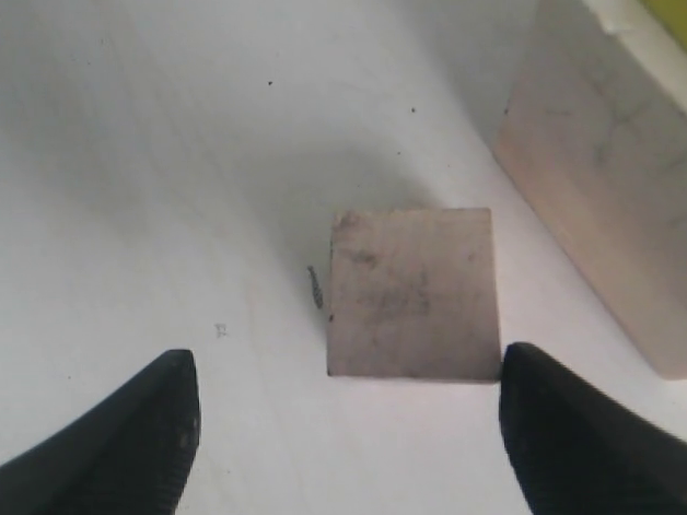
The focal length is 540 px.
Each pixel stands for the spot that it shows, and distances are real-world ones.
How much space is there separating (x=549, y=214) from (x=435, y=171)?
38mm

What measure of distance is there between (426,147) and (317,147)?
0.119 ft

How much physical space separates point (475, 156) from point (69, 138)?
14.4 cm

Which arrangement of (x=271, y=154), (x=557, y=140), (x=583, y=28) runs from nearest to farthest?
1. (x=583, y=28)
2. (x=557, y=140)
3. (x=271, y=154)

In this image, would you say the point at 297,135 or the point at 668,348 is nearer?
the point at 668,348

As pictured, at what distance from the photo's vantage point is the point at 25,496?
67mm

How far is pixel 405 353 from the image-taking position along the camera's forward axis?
4.75 inches

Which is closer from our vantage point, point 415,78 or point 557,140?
point 557,140

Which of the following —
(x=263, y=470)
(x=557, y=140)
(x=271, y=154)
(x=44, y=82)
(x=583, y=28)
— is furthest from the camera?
(x=44, y=82)

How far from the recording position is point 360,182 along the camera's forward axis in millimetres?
176

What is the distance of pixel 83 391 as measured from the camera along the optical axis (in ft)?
0.56

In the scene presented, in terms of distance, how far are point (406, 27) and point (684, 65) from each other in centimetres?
12.0

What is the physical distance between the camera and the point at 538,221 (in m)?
0.16

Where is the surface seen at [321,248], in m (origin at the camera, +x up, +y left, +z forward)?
(0.003, 0.007, 0.172)

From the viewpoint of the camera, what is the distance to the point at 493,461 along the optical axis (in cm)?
14.9

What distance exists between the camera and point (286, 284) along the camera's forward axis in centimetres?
17.0

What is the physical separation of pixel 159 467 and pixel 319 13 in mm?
161

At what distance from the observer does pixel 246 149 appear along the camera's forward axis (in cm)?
18.5

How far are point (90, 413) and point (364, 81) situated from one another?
0.14 m

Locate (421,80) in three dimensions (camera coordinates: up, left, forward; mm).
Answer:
(61, -27, 183)

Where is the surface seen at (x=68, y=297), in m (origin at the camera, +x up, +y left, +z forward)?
(-0.013, 0.090, 0.179)

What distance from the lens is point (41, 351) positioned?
0.575 ft
